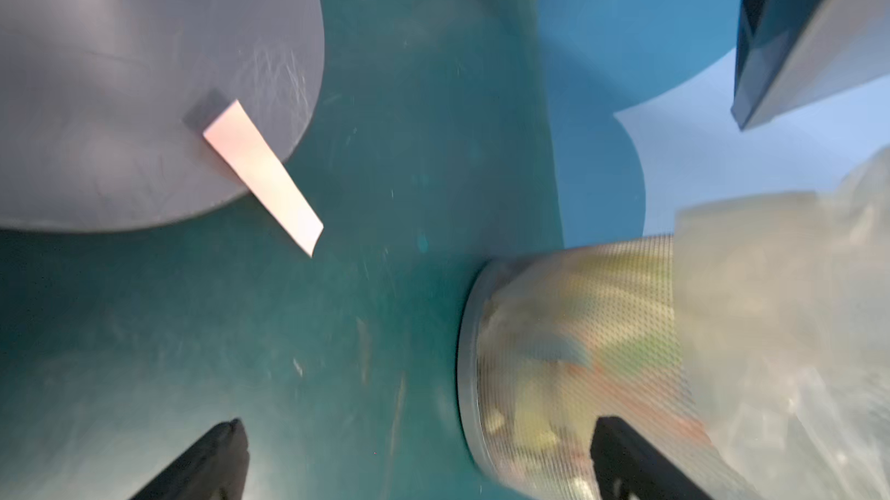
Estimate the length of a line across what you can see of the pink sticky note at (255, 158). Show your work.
True span ≈ 6.9 cm
Opposite edges: (218, 116), (320, 232)
Span in the image = √((320 − 218)² + (232 − 116)²) = 154 px
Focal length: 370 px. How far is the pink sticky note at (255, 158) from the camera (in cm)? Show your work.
Depth = focal length × true span / span in the image = 370 × 6.9 / 154 = 16.6 cm
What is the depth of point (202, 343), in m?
0.14
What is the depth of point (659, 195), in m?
0.51
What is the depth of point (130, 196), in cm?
12.3
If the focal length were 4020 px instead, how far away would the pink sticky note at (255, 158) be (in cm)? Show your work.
Depth = focal length × true span / span in the image = 4020 × 6.9 / 154 = 180.1 cm
